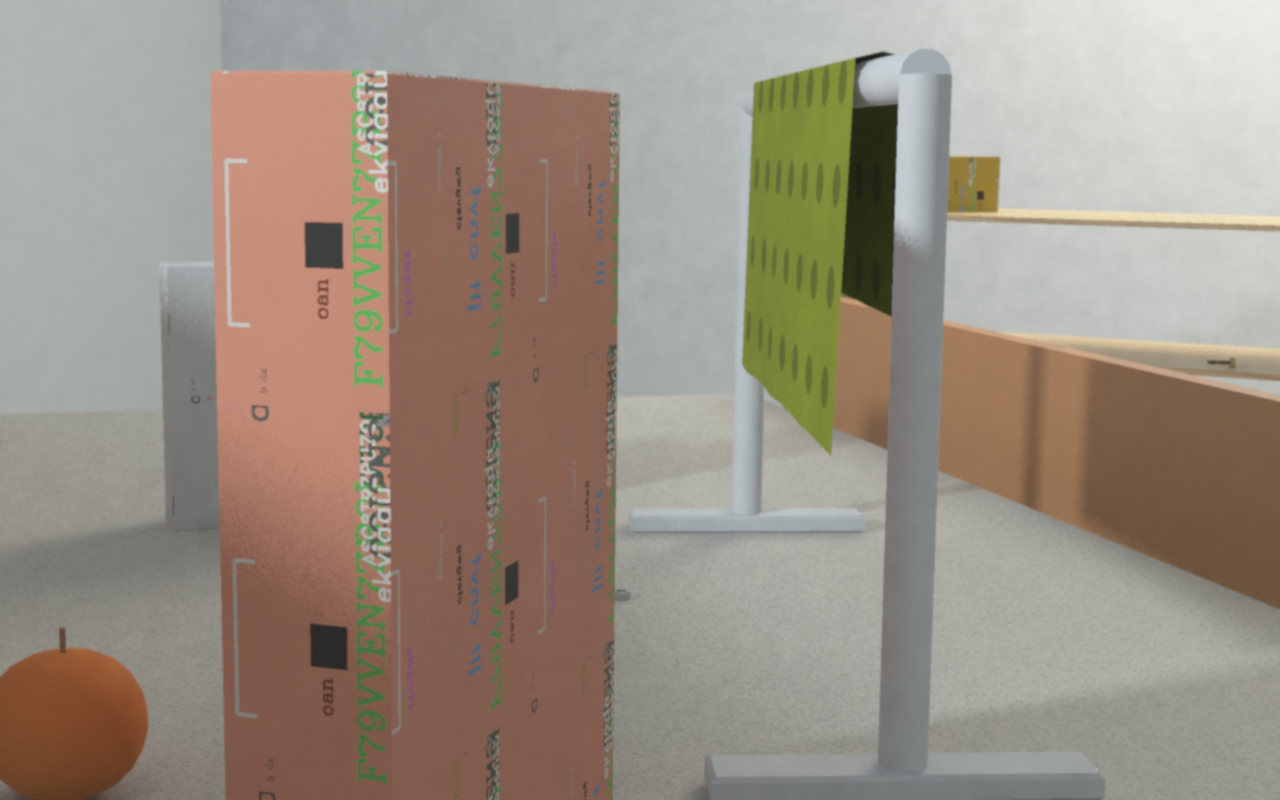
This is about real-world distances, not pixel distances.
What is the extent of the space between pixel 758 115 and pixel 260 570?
2.089 ft

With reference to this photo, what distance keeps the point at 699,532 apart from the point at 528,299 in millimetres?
649

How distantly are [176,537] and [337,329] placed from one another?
2.416ft

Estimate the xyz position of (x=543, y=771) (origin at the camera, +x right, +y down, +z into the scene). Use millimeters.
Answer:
(-34, 131, 639)

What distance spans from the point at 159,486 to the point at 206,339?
212 mm

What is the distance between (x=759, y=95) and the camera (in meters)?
1.093

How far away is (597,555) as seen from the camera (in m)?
0.682

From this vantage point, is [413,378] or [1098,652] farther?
[1098,652]

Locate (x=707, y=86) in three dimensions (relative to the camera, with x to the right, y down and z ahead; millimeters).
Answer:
(157, -728, 4206)

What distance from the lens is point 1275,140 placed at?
3.625 metres

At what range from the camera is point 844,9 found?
4.024m

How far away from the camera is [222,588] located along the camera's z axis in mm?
531

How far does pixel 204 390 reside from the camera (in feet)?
3.979

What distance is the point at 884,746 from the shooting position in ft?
2.414

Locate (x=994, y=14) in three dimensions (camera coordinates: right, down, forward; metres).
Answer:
(0.756, -0.822, 3.865)

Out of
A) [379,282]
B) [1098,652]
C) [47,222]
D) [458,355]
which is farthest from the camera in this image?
[47,222]

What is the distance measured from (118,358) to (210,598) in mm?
3754

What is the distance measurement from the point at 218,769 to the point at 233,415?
0.289m

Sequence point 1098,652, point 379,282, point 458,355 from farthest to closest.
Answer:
point 1098,652 → point 458,355 → point 379,282

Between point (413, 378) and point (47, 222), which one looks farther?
point (47, 222)

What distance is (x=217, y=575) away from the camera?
109.8 centimetres

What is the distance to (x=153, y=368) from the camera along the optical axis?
474.4 cm
